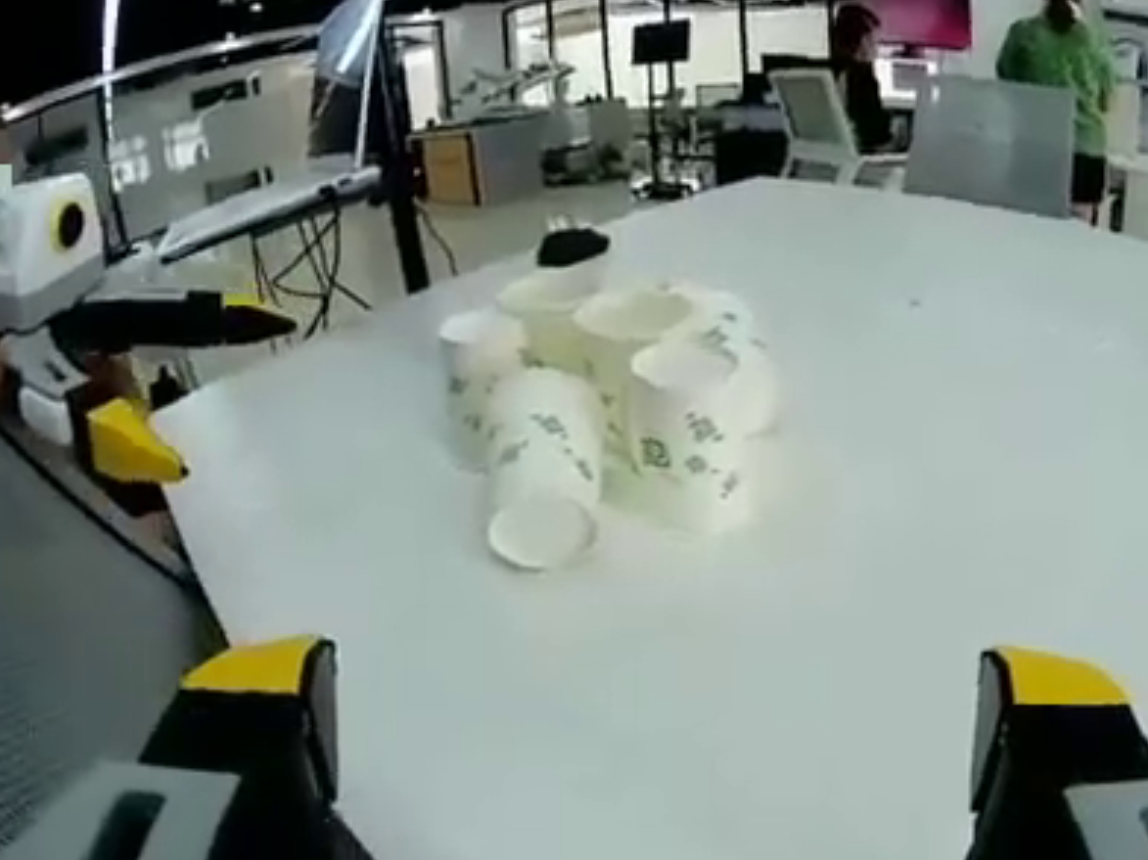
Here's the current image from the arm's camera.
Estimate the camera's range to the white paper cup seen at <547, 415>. Seen from the camera, the white paper cup seen at <547, 415> lies at a depth of 30.5 centimetres.
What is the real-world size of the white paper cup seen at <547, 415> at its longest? The overall length of the white paper cup seen at <547, 415> works out to 10.1 centimetres.
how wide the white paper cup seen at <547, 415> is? The true width of the white paper cup seen at <547, 415> is 5.4 centimetres.
